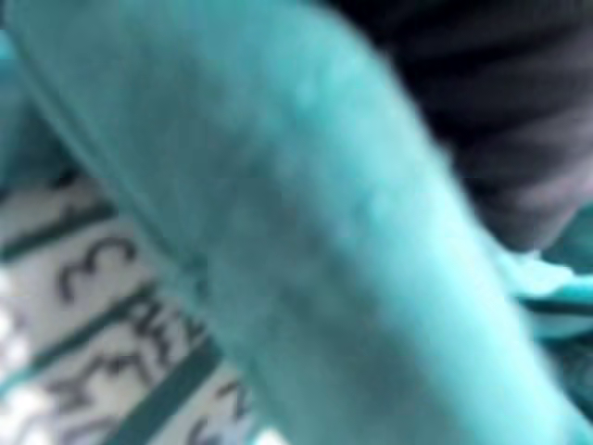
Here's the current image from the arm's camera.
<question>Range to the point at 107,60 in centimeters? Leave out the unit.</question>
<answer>4.1</answer>
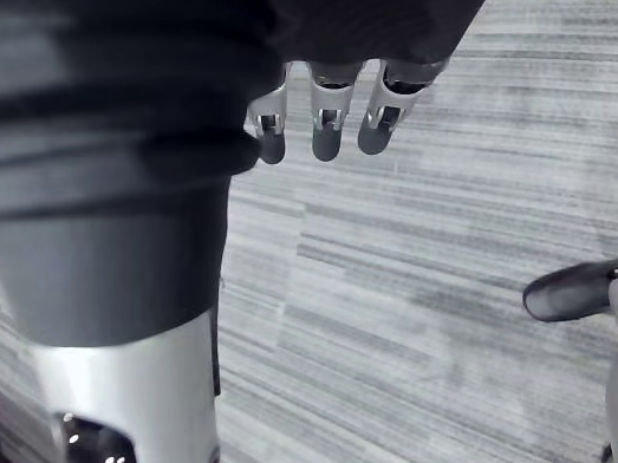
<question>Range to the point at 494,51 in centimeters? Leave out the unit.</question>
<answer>57.7</answer>
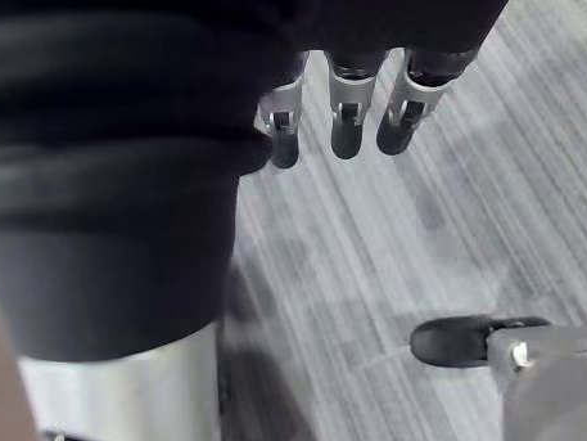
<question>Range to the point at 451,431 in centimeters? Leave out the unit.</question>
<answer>50.1</answer>
